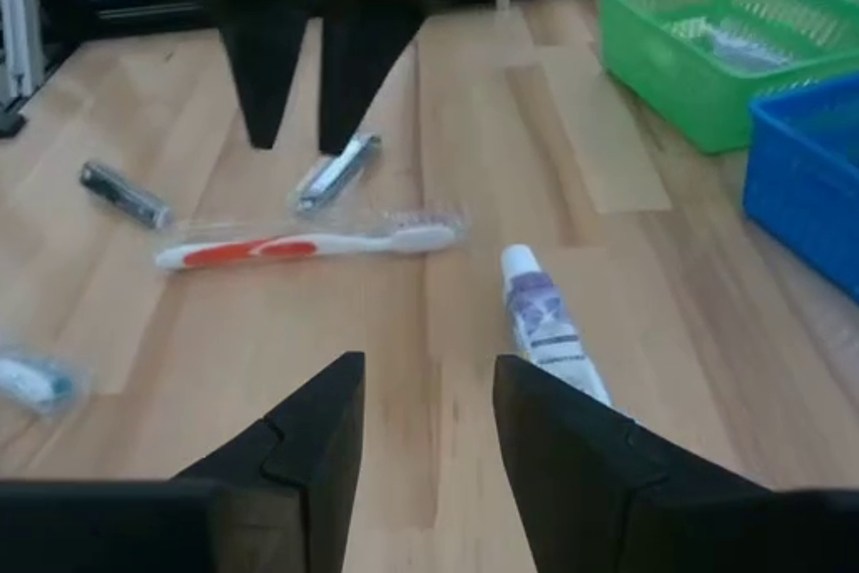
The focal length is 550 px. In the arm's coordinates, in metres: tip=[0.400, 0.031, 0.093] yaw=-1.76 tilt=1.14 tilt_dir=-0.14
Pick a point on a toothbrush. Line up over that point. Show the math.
Toothbrush: at (432, 236)
Spot straight below the gripper: (451, 550)
Error right in the image ≈ 0.003 m
Error up in the image ≈ 0.146 m
Image right, in the arm's axes = (cos(yaw), sin(yaw)) = (cos(-1.76), sin(-1.76)) = (-0.188, -0.982)
Image up, in the arm's axes = (-sin(yaw), cos(yaw)) = (0.982, -0.188)
Move = error right * image right + error up * image up = 0.003 * (-0.188, -0.982) + 0.146 * (0.982, -0.188) = (0.143, -0.030) m
New position = tip + move = (0.400, 0.031) + (0.143, -0.030) = (0.543, 0.001) m
Length of the move = sqrt(0.143^2 + (-0.030)^2) = 0.146 m
Lined up already (within 0.02 m)? 0.146 >= 0.02, so no
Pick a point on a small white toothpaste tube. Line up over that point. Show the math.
Small white toothpaste tube: at (543, 328)
Spot straight below the gripper: (451, 550)
Error right in the image ≈ 0.044 m
Error up in the image ≈ 0.078 m
Image right, in the arm's axes = (cos(yaw), sin(yaw)) = (cos(-1.76), sin(-1.76)) = (-0.188, -0.982)
Image up, in the arm's axes = (-sin(yaw), cos(yaw)) = (0.982, -0.188)
Move = error right * image right + error up * image up = 0.044 * (-0.188, -0.982) + 0.078 * (0.982, -0.188) = (0.068, -0.058) m
New position = tip + move = (0.400, 0.031) + (0.068, -0.058) = (0.468, -0.027) m
Length of the move = sqrt(0.068^2 + (-0.058)^2) = 0.089 m
Lined up already (within 0.02 m)? 0.089 >= 0.02, so no
